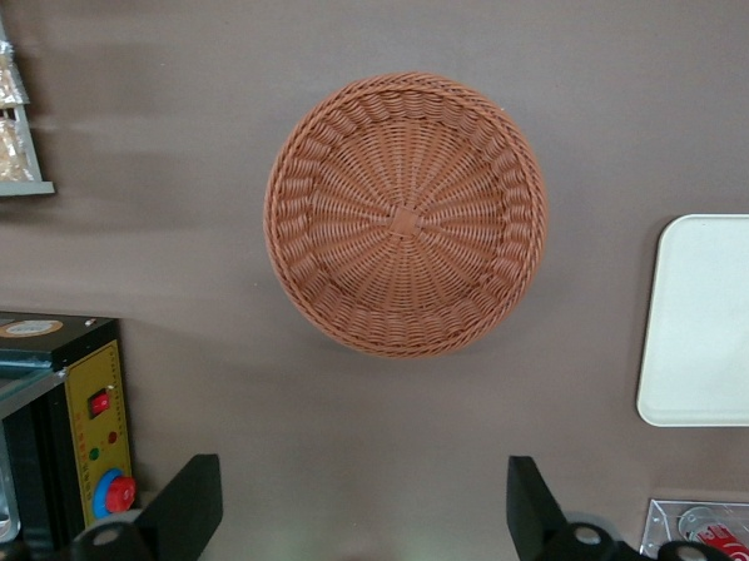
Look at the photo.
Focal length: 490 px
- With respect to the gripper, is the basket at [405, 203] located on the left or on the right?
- Right.
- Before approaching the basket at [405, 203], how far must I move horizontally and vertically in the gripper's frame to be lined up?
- Right: 15 mm, up: 103 mm.
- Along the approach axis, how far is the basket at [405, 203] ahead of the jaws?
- 396 mm.
